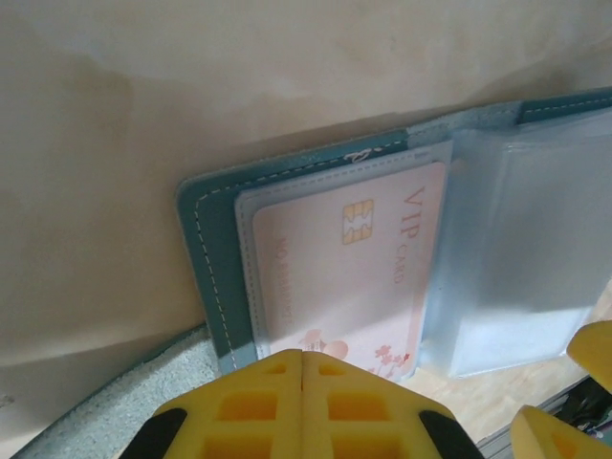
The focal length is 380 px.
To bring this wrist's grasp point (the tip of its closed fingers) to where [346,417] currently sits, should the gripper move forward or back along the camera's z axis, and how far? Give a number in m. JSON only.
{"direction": "back", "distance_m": 0.021}

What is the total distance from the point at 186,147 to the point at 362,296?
63mm

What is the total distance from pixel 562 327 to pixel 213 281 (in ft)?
0.44

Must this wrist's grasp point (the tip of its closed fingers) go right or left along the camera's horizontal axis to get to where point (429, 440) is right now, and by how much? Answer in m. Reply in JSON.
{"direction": "right", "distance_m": 0.019}

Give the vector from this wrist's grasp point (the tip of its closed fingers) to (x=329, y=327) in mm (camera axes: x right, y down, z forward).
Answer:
(8, -7, 14)

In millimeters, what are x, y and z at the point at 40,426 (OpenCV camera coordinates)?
(-63, 47, 90)

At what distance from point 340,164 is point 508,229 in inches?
2.27

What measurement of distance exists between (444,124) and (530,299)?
0.235ft

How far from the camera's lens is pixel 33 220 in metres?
0.07

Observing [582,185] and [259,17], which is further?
[582,185]

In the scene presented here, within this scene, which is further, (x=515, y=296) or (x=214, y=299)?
(x=515, y=296)

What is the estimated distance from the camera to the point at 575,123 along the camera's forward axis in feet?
0.35

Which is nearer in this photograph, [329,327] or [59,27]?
[59,27]

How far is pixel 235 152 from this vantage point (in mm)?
81

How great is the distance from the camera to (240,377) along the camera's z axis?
0.08 metres

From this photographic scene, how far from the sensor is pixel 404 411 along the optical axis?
0.209ft

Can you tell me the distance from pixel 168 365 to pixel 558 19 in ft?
0.47

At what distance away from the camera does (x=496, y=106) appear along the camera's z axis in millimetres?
107

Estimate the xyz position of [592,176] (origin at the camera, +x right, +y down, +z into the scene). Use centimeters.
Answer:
(8.4, -1.6, 10.7)

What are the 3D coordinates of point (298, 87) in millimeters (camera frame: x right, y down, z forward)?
(0, -31, 80)

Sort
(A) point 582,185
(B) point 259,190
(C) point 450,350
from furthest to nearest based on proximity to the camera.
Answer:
1. (C) point 450,350
2. (A) point 582,185
3. (B) point 259,190

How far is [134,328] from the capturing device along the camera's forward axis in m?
0.09

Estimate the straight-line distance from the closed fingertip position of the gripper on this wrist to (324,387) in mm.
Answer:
22

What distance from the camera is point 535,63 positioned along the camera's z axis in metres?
0.11

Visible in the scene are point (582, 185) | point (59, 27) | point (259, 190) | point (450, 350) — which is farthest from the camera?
point (450, 350)

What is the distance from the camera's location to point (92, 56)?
0.06 m

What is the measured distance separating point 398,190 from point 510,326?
7.7 centimetres
